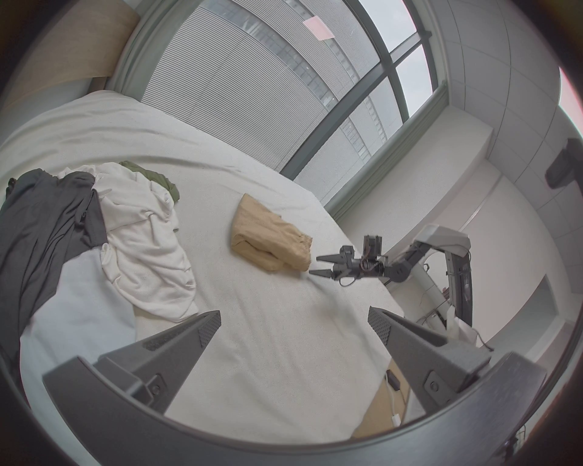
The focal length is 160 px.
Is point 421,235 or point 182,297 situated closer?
point 182,297

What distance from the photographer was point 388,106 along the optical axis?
129.0 centimetres

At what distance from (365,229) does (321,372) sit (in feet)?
6.56

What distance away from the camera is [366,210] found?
2011mm

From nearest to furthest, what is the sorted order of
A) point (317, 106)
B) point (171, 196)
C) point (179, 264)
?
1. point (179, 264)
2. point (171, 196)
3. point (317, 106)

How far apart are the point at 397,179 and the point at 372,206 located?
51.3 cm

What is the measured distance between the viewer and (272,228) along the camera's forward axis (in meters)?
0.43

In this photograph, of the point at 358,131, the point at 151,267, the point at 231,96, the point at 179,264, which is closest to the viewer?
the point at 151,267

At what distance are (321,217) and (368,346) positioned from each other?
879mm

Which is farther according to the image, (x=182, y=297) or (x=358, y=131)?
(x=358, y=131)

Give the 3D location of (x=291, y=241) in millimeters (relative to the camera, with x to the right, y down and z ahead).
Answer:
(2, 25, 450)

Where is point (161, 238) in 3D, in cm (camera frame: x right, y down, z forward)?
(-20.0, 0.9, 20.0)

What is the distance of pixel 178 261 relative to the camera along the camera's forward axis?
8.47 inches

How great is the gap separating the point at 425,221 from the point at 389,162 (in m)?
0.90

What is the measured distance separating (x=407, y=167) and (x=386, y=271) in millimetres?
2080

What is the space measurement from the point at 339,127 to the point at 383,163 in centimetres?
80.6

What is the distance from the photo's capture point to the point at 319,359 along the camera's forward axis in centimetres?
27.7

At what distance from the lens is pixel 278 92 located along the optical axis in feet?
3.30

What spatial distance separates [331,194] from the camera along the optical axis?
6.394 ft

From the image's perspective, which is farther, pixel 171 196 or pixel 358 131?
pixel 358 131

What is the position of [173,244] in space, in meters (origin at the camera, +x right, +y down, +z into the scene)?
(-0.193, 0.019, 0.221)

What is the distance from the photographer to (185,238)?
278mm

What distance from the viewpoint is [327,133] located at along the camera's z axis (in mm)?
1259
